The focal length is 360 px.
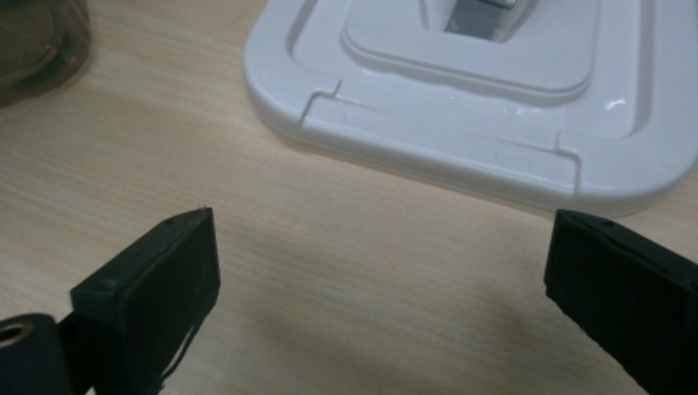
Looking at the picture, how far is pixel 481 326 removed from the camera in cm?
10.5

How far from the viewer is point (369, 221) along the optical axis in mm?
121

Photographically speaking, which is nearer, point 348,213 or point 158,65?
point 348,213

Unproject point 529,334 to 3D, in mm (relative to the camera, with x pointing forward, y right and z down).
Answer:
(103, 52, 40)

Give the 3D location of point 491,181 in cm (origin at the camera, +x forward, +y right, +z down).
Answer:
(11.8, 4.7, -0.5)

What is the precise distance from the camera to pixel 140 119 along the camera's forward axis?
144 mm

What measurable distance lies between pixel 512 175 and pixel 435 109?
3.6 centimetres

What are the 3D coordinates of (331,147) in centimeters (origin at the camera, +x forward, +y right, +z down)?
(13.1, -0.6, -1.8)

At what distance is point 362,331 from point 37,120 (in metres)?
0.156

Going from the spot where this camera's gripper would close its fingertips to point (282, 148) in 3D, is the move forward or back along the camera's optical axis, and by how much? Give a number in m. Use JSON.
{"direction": "forward", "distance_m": 0.022}

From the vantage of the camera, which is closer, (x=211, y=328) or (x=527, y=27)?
(x=211, y=328)

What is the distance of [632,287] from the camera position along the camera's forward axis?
6.4 centimetres

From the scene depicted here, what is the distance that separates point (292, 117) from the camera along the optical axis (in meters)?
0.127

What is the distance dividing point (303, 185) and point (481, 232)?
62 millimetres

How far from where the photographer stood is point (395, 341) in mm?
104

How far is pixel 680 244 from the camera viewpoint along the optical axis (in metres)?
0.111

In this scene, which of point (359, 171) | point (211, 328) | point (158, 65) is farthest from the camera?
point (158, 65)

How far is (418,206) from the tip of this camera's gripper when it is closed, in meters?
0.018

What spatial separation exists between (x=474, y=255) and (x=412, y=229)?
0.070ft

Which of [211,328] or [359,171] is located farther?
[359,171]

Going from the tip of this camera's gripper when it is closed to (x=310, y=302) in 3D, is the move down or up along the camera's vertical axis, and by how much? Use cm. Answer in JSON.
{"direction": "down", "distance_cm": 2.6}

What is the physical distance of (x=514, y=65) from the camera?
133 mm

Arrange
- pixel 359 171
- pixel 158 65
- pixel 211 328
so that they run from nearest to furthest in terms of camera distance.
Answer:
pixel 211 328, pixel 359 171, pixel 158 65

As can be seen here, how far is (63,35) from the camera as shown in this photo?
0.528 ft

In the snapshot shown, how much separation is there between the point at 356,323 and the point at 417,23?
0.118 meters

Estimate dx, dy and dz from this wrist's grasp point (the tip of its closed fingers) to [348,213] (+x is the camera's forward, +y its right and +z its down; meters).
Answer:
(0.010, -0.009, -0.001)

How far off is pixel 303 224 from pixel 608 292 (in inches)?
3.32
